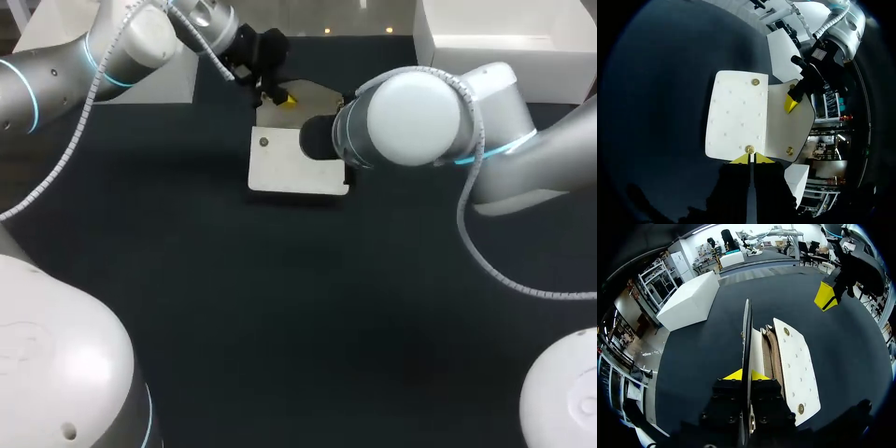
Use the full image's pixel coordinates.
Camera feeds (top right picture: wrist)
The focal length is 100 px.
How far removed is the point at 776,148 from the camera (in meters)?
0.225

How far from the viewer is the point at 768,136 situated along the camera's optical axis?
239 mm

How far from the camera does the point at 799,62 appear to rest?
0.439 ft

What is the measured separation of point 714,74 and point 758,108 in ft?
0.562

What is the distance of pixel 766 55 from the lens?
1.608 ft

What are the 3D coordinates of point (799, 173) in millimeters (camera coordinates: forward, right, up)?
(470, 290, -347)

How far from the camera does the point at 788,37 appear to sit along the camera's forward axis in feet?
1.618

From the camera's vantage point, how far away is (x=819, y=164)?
253.5 centimetres

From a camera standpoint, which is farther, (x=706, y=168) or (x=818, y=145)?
(x=818, y=145)

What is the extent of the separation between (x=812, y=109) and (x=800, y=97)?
0.037 m

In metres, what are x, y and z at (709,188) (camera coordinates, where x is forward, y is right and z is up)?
(0.204, -0.118, -0.207)

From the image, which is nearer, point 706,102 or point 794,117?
point 794,117

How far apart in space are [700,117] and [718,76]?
108 millimetres

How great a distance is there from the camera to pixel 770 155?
0.753 ft

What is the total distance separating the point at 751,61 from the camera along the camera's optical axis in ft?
1.252

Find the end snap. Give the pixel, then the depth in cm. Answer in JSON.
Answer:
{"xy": [750, 148], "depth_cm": 17.6}

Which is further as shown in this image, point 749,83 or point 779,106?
point 779,106

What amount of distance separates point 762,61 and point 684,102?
411mm
